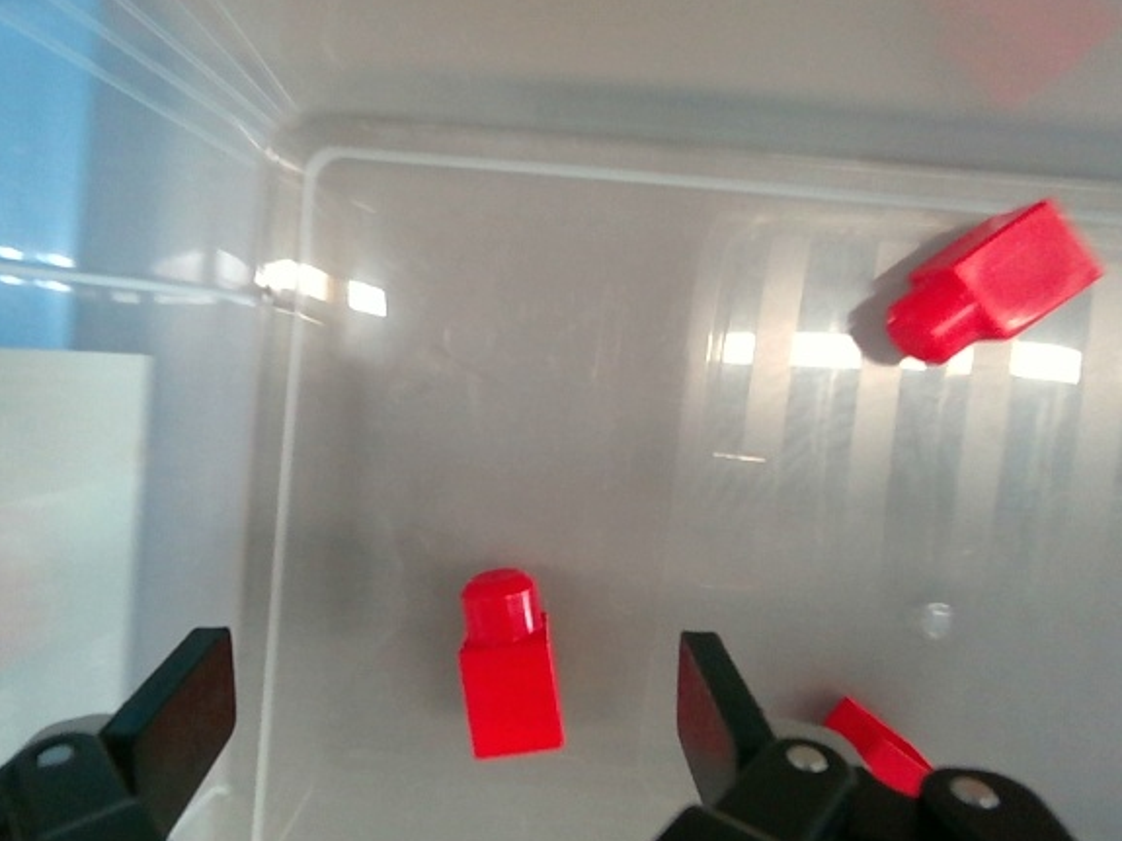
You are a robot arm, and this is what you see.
For the red block @ (510, 666), is its width over 0.075 metres? (Y/N)
Answer: N
Give me a length estimate for the red block @ (510, 666). I need it in meters.
Answer: 0.062
What distance separates the red block @ (510, 666) from the camera? I need it in meters.
Answer: 0.251
